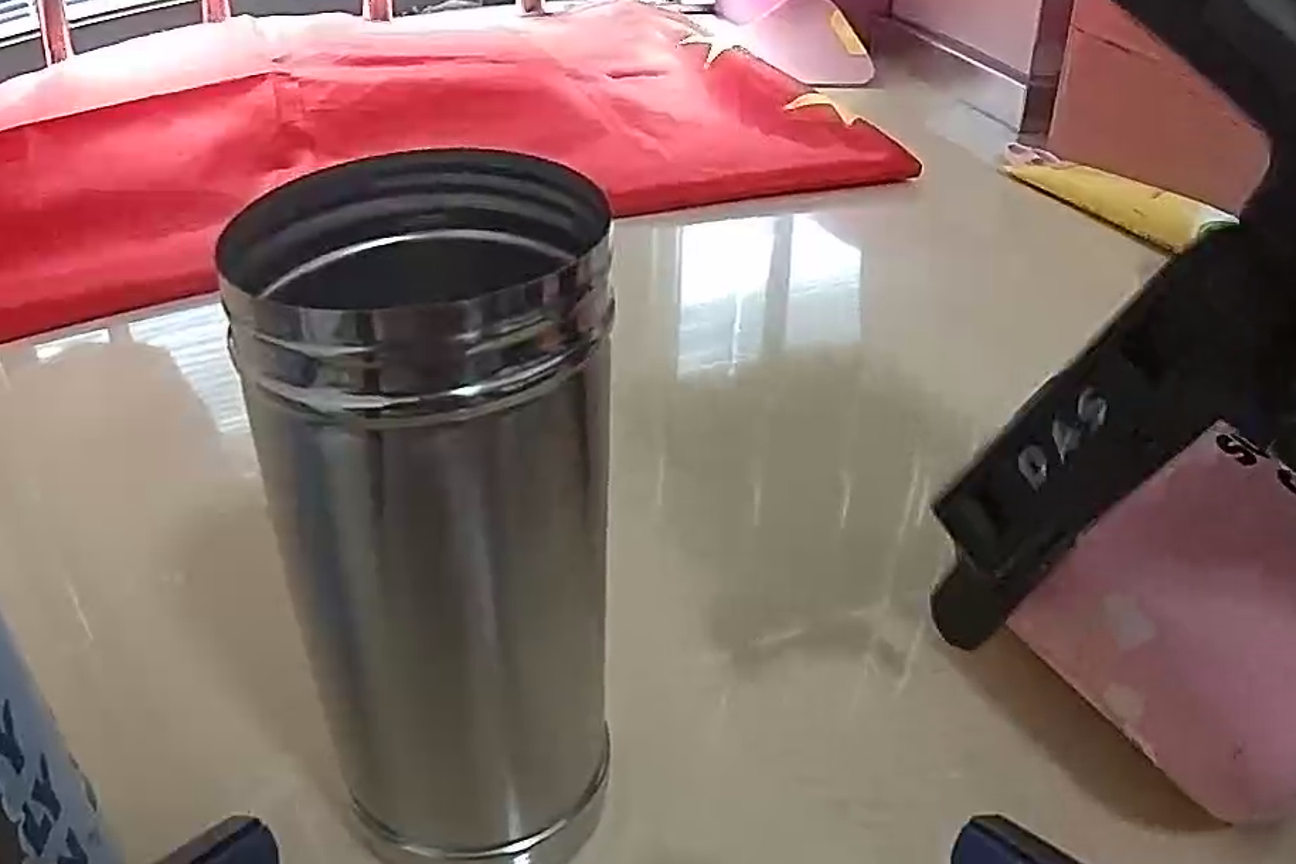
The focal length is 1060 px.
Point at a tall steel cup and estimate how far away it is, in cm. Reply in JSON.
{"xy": [432, 529], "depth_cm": 16.4}
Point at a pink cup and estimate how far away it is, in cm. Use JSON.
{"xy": [1232, 642], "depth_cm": 20.9}
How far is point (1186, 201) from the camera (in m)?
0.491
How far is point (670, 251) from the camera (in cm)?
47.0
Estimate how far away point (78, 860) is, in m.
0.180
